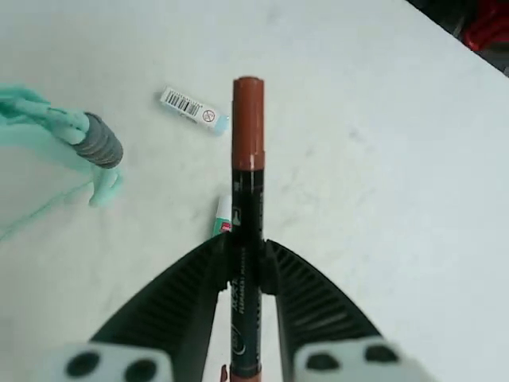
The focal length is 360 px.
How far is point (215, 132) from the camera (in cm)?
31.1
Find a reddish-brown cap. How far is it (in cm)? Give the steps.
Position in the image: (248, 154)
Edge pixels: (248, 77), (248, 169)
Apparent size = 169 - 77 = 92 px
Real size ≈ 2.9 cm
Distance = focal length × real size / apparent size = 360 × 2.9 / 92 = 11.3 cm
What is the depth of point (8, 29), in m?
0.287
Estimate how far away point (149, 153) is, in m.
0.300
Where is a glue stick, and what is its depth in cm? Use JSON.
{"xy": [223, 215], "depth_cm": 30.6}
